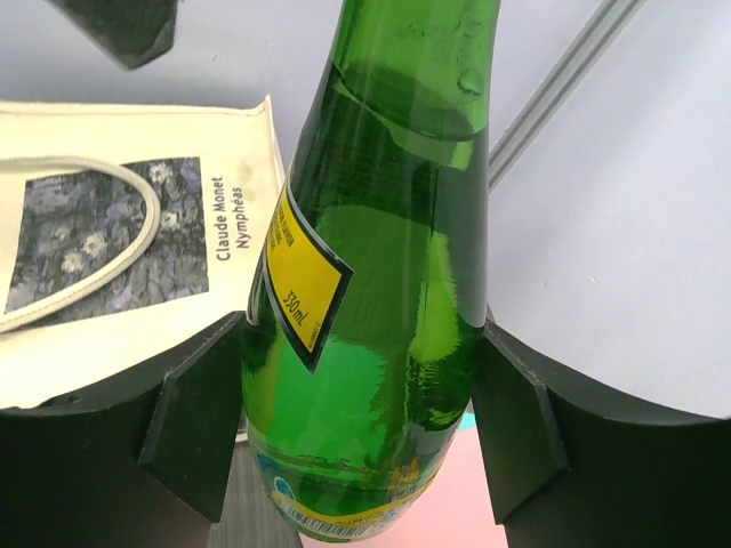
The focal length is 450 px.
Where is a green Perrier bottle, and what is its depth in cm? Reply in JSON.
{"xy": [367, 313], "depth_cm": 9.2}
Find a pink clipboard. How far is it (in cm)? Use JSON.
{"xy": [450, 516], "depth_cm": 45.6}
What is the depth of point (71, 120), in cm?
46.6
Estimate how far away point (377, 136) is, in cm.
7.9
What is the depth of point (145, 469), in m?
0.077
